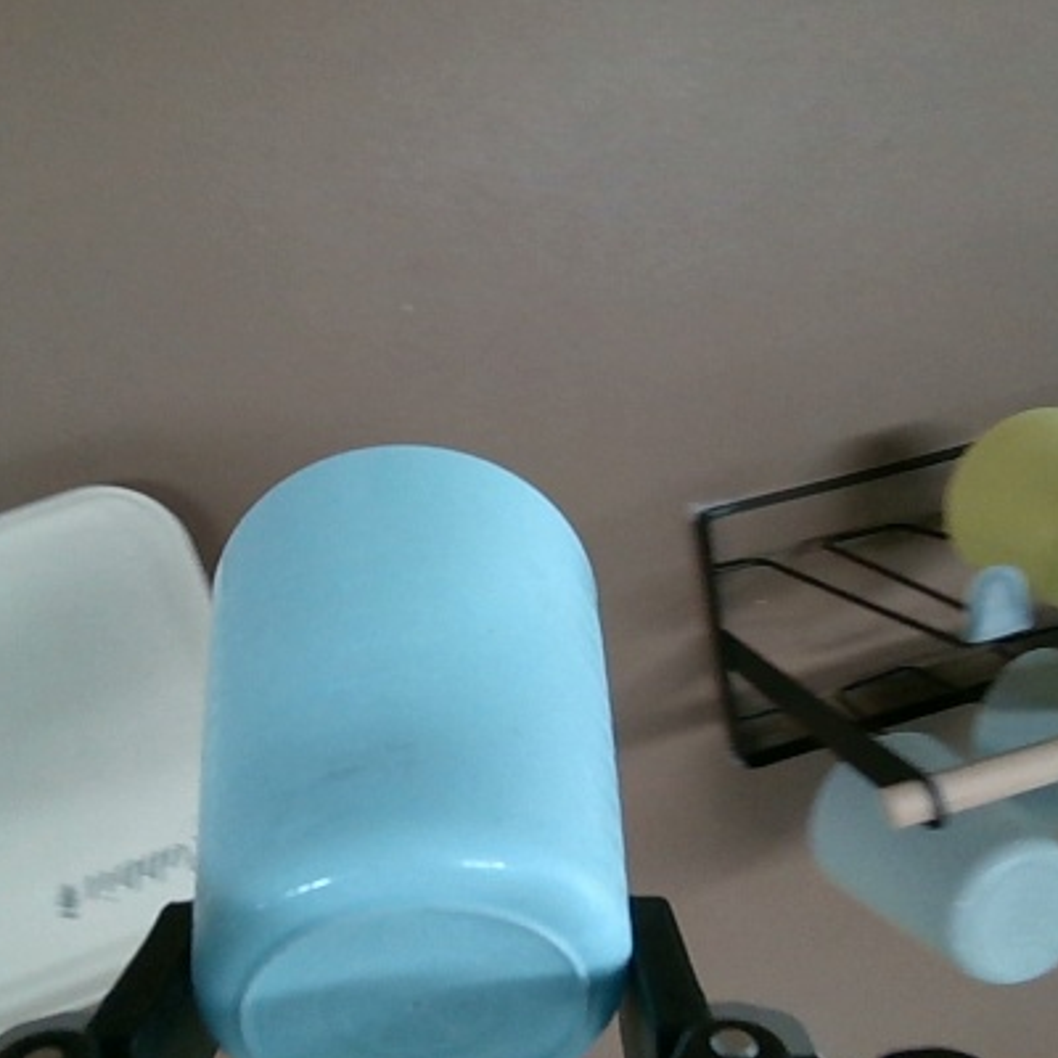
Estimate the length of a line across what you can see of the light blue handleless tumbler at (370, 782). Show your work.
True size ≈ 5.6 cm
Opposite edges: (202, 782), (614, 782)
Size in pixels = 614 - 202 = 412 px
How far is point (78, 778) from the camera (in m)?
0.448
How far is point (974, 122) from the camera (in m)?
0.459
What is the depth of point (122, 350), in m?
0.413
